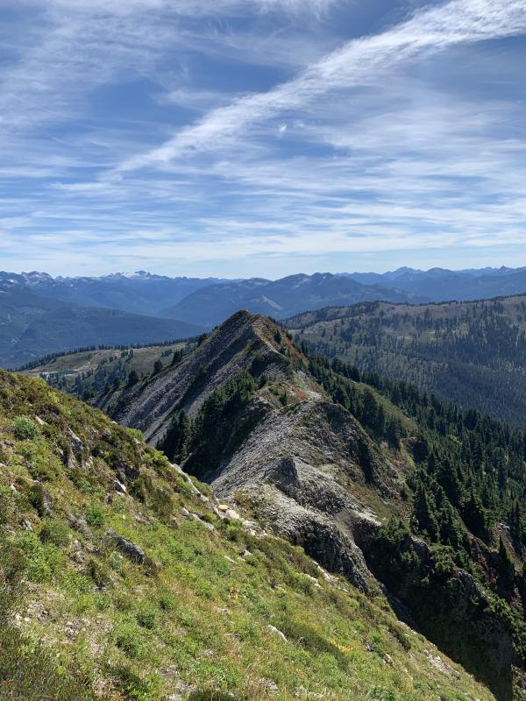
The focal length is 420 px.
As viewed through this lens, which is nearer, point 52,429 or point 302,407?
point 52,429

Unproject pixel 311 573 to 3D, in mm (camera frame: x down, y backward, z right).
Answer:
(21174, -40219, 4617)

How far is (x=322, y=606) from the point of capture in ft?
105

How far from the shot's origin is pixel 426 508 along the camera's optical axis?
233 ft

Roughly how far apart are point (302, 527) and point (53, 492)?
35.2 meters

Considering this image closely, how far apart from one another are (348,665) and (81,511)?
1676 cm

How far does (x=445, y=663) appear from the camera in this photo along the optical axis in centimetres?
4112

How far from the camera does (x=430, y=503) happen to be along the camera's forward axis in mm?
74312

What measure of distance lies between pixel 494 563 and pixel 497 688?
27584 millimetres

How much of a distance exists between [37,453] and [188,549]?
10.5m

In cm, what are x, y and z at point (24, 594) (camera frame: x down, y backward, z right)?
(803, -1394, -783)

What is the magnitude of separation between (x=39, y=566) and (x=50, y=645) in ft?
12.2

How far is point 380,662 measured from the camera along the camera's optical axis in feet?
91.5

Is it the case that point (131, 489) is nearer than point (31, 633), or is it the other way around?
point (31, 633)

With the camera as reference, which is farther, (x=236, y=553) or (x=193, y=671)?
(x=236, y=553)

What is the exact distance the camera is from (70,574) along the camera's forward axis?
1642 centimetres

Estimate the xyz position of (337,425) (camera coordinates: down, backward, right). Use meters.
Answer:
(14.02, -79.25, 14.02)

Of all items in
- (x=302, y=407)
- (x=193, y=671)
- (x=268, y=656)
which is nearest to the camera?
(x=193, y=671)

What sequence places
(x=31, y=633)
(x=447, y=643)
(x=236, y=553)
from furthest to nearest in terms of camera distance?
(x=447, y=643) > (x=236, y=553) > (x=31, y=633)

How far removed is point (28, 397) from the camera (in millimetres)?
27453

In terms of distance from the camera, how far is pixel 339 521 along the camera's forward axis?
2277 inches

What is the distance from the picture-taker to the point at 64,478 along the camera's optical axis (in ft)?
75.7

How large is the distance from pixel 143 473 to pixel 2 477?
13715mm
